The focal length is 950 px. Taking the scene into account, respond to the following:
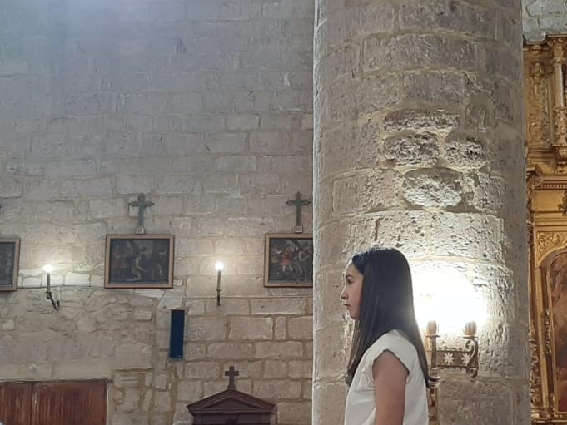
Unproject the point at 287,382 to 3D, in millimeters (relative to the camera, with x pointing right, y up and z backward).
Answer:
(52, -2042, -11204)

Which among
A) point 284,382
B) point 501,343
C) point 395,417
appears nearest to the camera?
point 395,417

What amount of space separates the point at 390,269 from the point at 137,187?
909cm

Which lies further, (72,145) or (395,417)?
(72,145)

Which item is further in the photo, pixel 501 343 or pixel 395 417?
pixel 501 343

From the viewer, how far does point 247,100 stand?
1214 cm

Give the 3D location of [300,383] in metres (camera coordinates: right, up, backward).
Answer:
(0.20, -2.05, -11.21)

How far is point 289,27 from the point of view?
12.3m

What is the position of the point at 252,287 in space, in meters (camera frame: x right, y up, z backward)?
(-0.37, -0.92, -11.53)

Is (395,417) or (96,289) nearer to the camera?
(395,417)

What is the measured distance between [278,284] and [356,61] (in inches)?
265

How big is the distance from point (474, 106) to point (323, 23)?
0.99 metres

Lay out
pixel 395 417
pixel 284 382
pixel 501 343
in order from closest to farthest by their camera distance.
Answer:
pixel 395 417
pixel 501 343
pixel 284 382

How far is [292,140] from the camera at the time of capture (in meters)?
12.0

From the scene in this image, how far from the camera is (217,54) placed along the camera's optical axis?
12335 millimetres

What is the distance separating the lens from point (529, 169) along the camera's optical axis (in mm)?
10959

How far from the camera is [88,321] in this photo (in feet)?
37.9

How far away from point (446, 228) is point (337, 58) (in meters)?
1.10

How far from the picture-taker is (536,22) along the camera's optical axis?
12.4 m

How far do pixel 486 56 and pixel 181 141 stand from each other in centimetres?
750

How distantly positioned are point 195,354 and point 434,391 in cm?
702

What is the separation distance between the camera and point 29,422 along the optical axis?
1125cm

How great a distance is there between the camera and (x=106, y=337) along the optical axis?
1147cm
